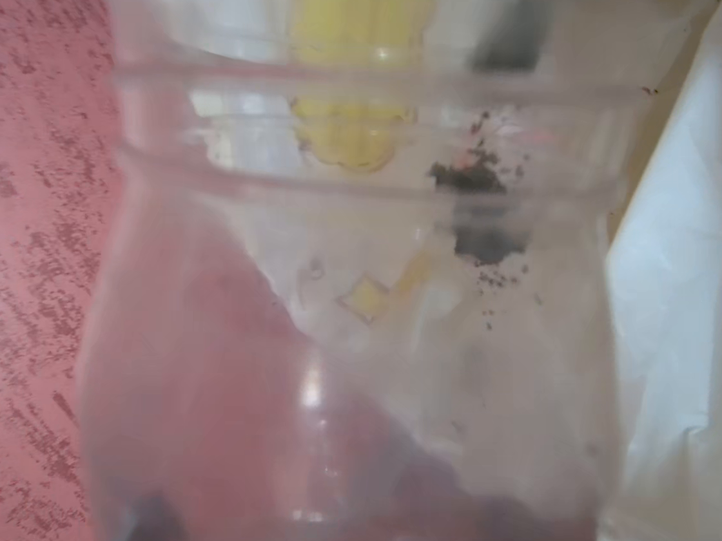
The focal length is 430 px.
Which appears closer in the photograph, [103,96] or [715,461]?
[715,461]

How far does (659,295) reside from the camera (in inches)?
4.29

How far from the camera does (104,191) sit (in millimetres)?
371

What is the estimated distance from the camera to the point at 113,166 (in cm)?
37.1

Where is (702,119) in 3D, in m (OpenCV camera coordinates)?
(0.084, -0.035, 0.116)

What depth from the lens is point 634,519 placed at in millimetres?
110

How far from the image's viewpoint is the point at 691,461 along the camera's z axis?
10.1cm

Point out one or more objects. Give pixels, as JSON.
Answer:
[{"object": "jar", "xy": [346, 279]}]

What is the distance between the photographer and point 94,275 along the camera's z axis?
0.380 meters

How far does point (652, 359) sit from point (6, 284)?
43.3cm

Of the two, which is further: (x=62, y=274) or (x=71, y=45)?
(x=62, y=274)

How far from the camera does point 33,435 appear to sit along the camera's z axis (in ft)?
1.242

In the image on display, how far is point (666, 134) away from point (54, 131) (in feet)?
1.330

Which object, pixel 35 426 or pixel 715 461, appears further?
pixel 35 426

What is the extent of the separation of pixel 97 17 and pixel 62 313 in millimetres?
242

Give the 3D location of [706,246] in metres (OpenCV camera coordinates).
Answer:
(0.079, -0.005, 0.108)

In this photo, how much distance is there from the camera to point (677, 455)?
0.103 metres
